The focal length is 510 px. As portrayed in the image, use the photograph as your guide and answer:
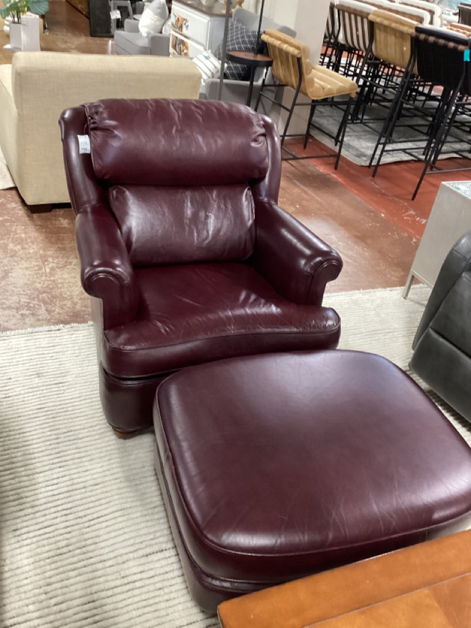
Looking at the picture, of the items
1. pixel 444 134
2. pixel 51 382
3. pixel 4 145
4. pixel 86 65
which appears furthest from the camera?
pixel 444 134

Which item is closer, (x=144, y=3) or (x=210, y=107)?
(x=210, y=107)

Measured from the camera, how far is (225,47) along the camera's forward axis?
12.5ft

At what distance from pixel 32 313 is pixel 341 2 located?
4.17 metres

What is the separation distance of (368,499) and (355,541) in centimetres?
9

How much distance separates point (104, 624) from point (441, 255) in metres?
1.95

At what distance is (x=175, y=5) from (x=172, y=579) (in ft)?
17.2

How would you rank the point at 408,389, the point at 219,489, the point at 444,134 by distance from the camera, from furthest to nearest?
the point at 444,134, the point at 408,389, the point at 219,489

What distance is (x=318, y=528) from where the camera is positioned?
104 cm

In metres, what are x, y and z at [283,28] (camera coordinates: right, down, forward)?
(0.37, -2.20, 3.96)

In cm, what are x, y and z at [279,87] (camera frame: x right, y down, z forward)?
(36, -184, 418)

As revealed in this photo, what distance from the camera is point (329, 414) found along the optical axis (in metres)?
1.28

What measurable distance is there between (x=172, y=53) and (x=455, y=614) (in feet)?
18.0

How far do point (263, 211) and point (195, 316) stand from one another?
60cm

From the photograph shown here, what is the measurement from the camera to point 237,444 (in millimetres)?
1172

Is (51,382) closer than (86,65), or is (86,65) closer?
(51,382)

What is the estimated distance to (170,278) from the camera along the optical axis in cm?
175

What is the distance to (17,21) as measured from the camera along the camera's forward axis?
4.46 meters

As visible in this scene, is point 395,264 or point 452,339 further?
point 395,264

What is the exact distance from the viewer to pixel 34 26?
4.39 m

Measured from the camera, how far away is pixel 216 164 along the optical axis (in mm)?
1846

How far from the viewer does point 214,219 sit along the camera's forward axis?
188 centimetres

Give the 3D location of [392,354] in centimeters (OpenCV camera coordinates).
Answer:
(67, 17, 221)
